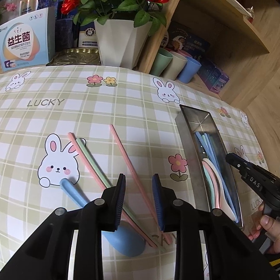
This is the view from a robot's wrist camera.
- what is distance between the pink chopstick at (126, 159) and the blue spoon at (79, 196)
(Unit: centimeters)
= 9.4
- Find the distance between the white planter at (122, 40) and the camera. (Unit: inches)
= 11.1
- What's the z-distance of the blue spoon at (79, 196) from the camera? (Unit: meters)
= 0.151
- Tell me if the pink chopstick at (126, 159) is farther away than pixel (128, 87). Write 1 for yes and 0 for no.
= 0
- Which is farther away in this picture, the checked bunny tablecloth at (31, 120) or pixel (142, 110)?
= pixel (142, 110)
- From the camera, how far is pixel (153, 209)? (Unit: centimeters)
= 17.8
